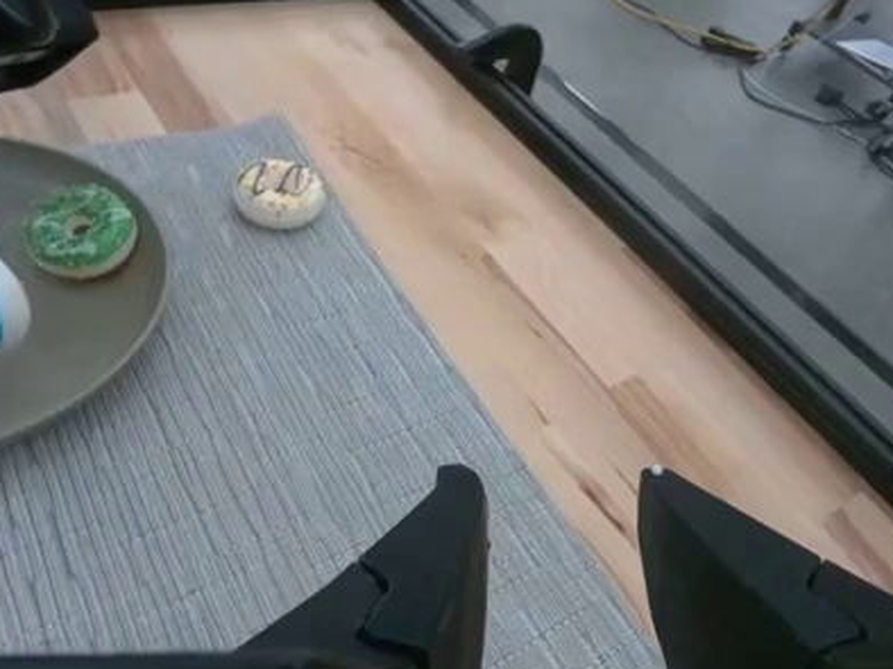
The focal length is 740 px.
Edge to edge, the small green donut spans 0.047 m.
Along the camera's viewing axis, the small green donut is 0.346 m out.
